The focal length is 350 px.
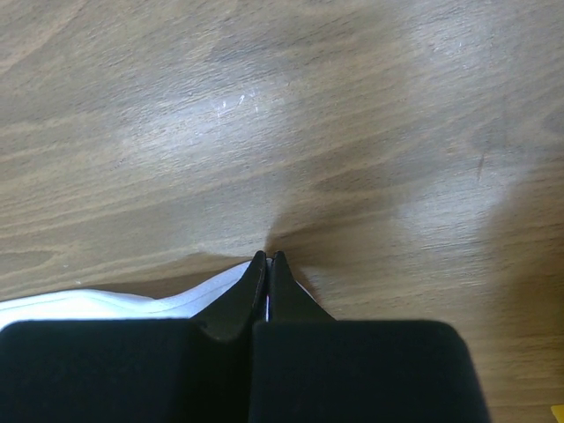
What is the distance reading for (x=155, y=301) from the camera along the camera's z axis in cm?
17.5

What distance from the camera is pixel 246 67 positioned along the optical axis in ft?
0.415

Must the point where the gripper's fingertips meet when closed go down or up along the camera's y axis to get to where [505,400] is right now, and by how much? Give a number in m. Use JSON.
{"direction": "down", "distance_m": 0.066}

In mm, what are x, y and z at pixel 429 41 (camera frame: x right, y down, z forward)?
(47, -56, 112)

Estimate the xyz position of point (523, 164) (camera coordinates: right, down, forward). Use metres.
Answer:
(0.084, -0.017, 0.120)

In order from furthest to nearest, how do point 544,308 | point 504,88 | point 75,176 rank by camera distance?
point 75,176, point 544,308, point 504,88

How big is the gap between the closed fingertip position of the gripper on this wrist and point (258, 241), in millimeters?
10

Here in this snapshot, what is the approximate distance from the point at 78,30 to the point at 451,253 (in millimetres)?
171

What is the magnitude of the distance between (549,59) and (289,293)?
0.109 metres

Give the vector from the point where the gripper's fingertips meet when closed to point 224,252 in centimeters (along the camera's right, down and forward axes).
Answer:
(-2.1, -0.2, 0.9)

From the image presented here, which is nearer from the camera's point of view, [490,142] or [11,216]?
[490,142]

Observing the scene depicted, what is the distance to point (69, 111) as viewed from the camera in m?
0.148

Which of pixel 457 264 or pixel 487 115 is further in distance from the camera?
pixel 457 264

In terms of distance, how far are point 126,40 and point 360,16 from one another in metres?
0.088

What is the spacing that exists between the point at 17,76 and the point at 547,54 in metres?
0.201

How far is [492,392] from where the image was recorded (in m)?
0.157

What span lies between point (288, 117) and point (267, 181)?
27 mm

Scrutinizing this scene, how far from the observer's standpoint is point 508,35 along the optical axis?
0.107 m

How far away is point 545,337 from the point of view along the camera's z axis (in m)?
0.142

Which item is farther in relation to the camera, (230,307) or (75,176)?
(75,176)

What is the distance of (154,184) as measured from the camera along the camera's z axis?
0.500 ft

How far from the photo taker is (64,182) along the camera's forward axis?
0.162 metres

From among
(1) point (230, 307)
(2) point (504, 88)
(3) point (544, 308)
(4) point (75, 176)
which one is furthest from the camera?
(4) point (75, 176)

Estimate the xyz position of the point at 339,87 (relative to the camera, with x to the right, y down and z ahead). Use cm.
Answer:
(2.0, -4.5, 12.3)

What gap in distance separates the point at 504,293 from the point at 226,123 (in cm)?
13.1

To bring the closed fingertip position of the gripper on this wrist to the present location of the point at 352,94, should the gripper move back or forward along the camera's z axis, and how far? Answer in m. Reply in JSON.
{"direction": "back", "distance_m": 0.026}

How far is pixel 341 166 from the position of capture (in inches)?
5.24
